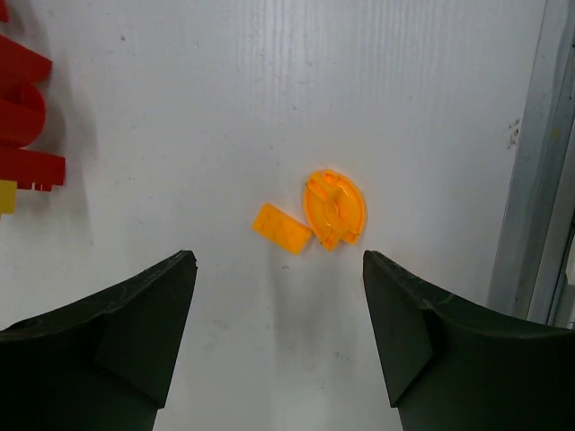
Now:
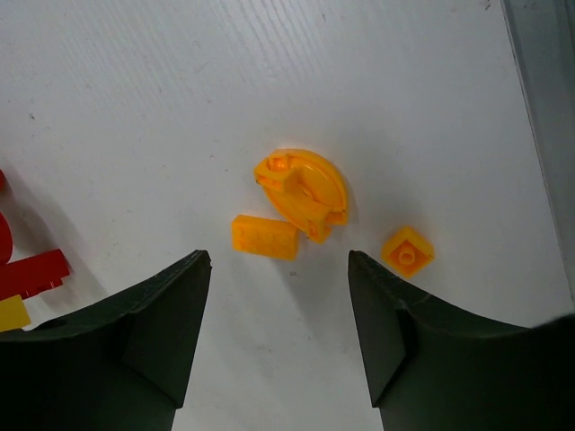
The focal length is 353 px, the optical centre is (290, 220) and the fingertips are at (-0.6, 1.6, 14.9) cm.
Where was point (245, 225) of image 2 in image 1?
[272, 213]
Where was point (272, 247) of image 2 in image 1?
[287, 239]
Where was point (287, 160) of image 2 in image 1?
[336, 179]
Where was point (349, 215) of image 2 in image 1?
[356, 240]
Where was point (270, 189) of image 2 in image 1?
[313, 194]
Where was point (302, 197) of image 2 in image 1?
[332, 211]
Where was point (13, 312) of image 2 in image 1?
[3, 196]
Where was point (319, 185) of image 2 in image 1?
[347, 208]
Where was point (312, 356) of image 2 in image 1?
[261, 344]
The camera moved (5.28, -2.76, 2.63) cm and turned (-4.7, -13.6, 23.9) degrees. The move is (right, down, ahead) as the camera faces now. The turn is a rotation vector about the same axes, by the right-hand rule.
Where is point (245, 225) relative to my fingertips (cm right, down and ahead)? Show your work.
In image 1: (272, 213)
Lens distortion: small
Corrected for the turn = (272, 213) rotated by (4.7, 13.6, -23.9) degrees = (347, 175)
Parallax in x = 347 − 245 = 102 px
Pixels from centre = 347 − 290 = 57 px
Depth = (focal length × move right − pixels from centre × move ahead) ÷ parallax = (353 × 5.28 − 57 × 2.63) ÷ 102 = (1863.84 − 149.91) ÷ 102 = 1713.93 ÷ 102 = 16.8 cm
Right of the camera = (x − centre x) × depth ÷ focal length = (245 − 290) × 16.8 ÷ 353 = -2.1 cm
Down from the camera = (y − centre y) × depth ÷ focal length = (225 − 220) × 16.8 ÷ 353 = 0.2 cm
Offset = (right, down, depth) − fingertips = (-2.1, 0.2, 16.8) − (-0.6, 1.6, 14.9) = (-1.5, -1.4, 1.9) cm
Between the fingers? no
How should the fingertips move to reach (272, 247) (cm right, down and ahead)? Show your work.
In image 1: (287, 239)
Lens distortion: small
Corrected for the turn = (287, 239) rotated by (4.7, 13.6, -23.9) degrees = (372, 193)
Parallax in x = 372 − 272 = 100 px
Pixels from centre = 372 − 290 = 82 px
Depth = (focal length × move right − pixels from centre × move ahead) ÷ parallax = (353 × 5.28 − 82 × 2.63) ÷ 100 = (1863.84 − 215.66) ÷ 100 = 1648.18 ÷ 100 = 16.5 cm
Right of the camera = (x − centre x) × depth ÷ focal length = (272 − 290) × 16.5 ÷ 353 = -0.8 cm
Down from the camera = (y − centre y) × depth ÷ focal length = (247 − 220) × 16.5 ÷ 353 = 1.3 cm
Offset = (right, down, depth) − fingertips = (-0.8, 1.3, 16.5) − (-0.6, 1.6, 14.9) = (-0.2, -0.3, 1.6) cm
Between the fingers? maybe
